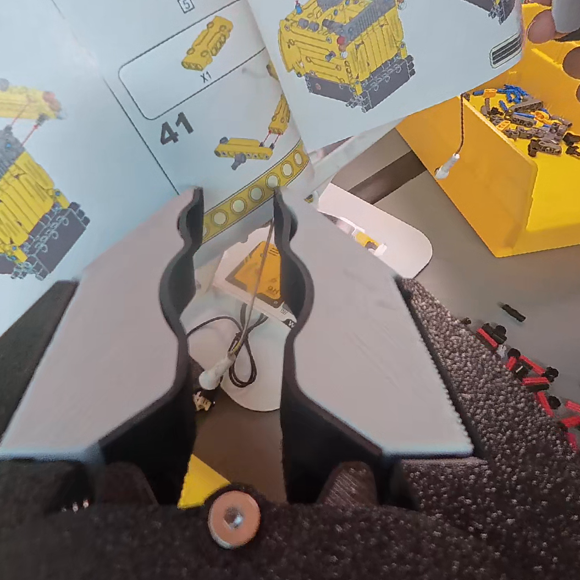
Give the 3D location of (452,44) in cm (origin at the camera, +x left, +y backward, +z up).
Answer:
(-6.3, -17.1, 9.8)

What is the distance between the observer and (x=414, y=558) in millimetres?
54

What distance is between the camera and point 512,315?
35.8 cm

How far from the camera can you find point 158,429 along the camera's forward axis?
70mm

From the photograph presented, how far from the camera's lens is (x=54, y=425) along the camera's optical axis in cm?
6.6

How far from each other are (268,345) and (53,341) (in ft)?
0.84

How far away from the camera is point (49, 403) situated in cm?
6.9

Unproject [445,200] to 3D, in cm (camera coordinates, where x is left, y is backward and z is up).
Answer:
(-14.9, -44.3, 9.0)

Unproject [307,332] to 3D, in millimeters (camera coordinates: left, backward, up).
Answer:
(-3, -85, -7)

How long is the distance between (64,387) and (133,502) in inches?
0.93

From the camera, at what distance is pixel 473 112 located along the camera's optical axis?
0.36 meters

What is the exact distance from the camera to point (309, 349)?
0.08 m

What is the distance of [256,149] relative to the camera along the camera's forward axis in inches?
6.33

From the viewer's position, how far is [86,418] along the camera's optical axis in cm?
6.7

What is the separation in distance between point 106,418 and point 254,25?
0.15 meters
